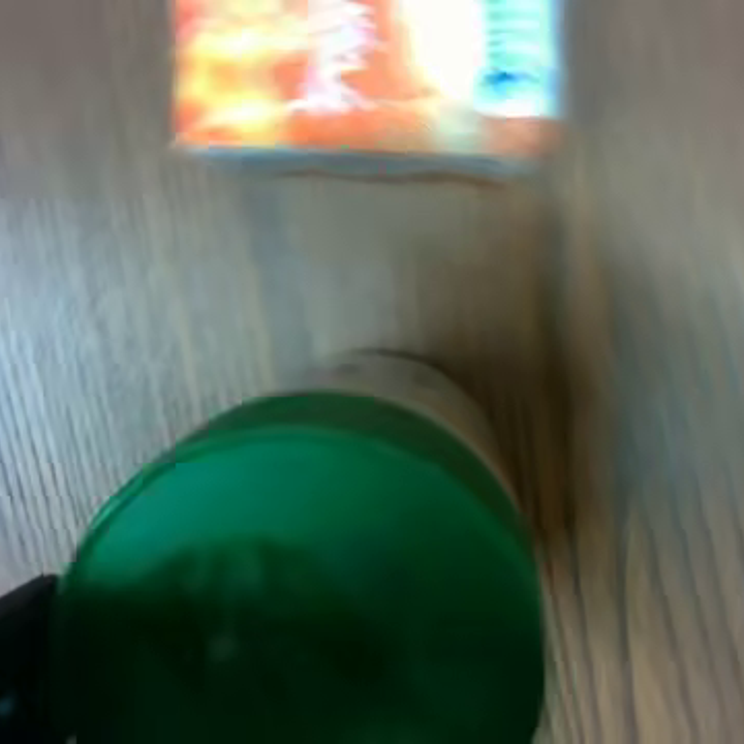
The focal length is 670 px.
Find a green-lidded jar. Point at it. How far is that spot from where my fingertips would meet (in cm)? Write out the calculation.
Where the fingertips would meet: pixel (432, 615), depth ≈ 9.5 cm
Green-lidded jar: pixel (300, 602), depth ≈ 7.6 cm
Ahead = object depth - fingertip depth = 7.6 - 9.5 = -1.9 cm
Right of the fingertips ≈ -1.5 cm
Down from the fingertips ≈ -0.8 cm
Straight-line distance = sqrt(ahead^2 + right^2 + down^2) = sqrt((-1.9)^2 + (-1.5)^2 + (-0.8)^2) = 2.5 cm
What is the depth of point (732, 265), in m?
0.159
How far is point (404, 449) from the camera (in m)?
0.079
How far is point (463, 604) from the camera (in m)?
0.078
